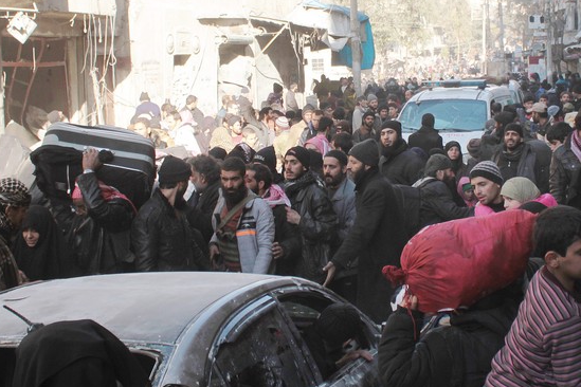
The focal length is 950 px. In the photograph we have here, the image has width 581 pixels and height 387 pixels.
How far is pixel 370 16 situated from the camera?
58993 millimetres

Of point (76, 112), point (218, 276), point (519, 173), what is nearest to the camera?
point (218, 276)

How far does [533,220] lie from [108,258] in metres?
3.85

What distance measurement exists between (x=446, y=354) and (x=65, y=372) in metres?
1.53

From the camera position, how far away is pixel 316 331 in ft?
14.5

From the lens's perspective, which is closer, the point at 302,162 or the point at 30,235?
the point at 30,235

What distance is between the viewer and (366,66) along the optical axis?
32.8 metres

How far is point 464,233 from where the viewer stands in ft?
11.0

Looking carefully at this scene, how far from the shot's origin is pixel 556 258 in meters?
3.19

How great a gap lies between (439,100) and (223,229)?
9639 mm

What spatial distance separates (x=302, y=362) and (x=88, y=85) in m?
17.7

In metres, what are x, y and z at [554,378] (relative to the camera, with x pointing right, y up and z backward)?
(0.91, -0.64, -3.22)

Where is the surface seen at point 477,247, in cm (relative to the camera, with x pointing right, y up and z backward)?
(66, -19, -333)

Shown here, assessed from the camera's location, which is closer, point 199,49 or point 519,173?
point 519,173

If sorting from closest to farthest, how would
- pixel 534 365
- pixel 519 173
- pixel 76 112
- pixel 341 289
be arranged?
pixel 534 365 < pixel 341 289 < pixel 519 173 < pixel 76 112

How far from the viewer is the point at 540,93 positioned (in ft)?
84.8

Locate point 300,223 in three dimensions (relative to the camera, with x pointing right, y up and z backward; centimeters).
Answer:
(7, -23, -729)

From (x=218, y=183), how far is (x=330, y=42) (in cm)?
2398

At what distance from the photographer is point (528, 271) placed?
3773 mm

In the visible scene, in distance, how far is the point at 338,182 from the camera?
299 inches

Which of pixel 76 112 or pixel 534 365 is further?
pixel 76 112

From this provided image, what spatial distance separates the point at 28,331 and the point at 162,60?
20.5m

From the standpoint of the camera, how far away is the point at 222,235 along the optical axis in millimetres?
6895
